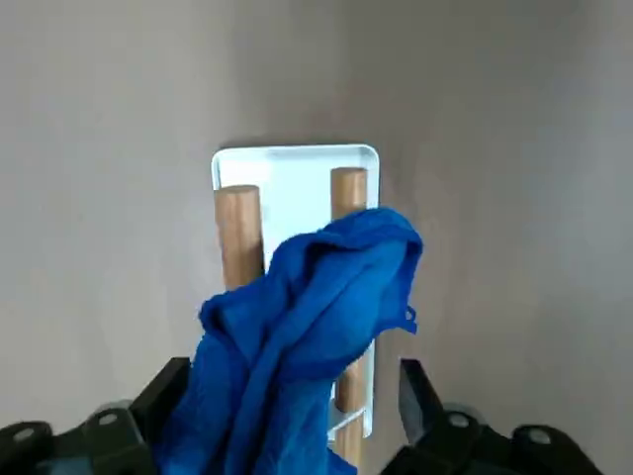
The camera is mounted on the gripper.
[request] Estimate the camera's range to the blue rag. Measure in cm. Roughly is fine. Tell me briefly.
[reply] Its depth is about 12cm.
